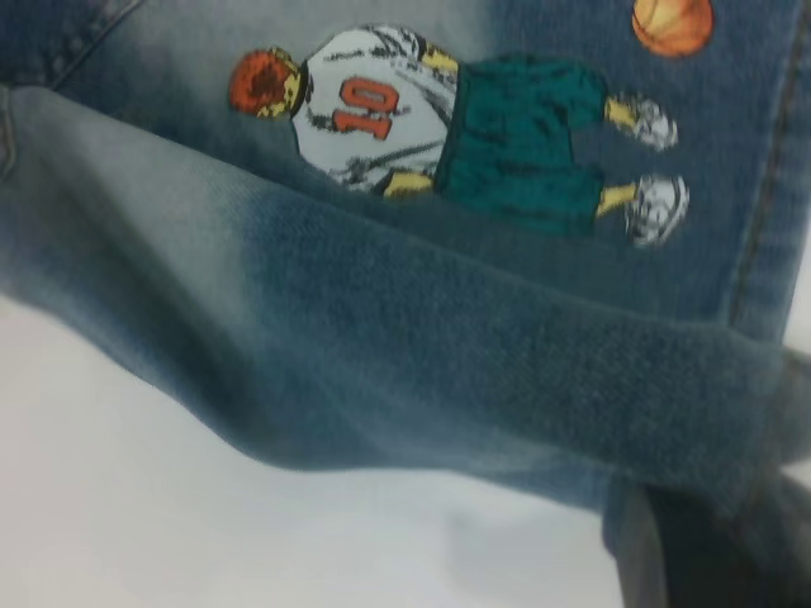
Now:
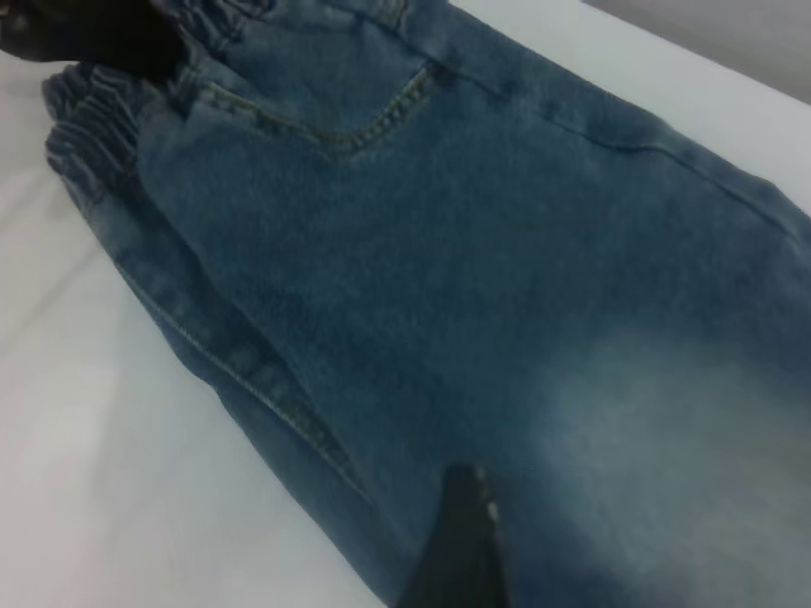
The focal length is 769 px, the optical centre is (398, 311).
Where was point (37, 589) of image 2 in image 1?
out of view
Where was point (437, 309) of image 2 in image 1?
out of view
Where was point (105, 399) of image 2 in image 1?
out of view
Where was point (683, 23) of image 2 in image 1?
out of view
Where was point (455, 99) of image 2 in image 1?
out of view
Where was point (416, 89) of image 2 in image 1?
out of view
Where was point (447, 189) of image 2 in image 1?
out of view
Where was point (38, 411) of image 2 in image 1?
out of view
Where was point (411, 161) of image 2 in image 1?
out of view
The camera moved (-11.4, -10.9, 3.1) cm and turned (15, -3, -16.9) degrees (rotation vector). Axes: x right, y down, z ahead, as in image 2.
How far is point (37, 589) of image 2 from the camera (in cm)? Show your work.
In image 1: out of view, so can't triangulate
Depth by eye ≈ 29.7 cm
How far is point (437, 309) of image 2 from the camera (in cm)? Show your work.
In image 1: out of view, so can't triangulate
Depth by eye ≈ 32.4 cm
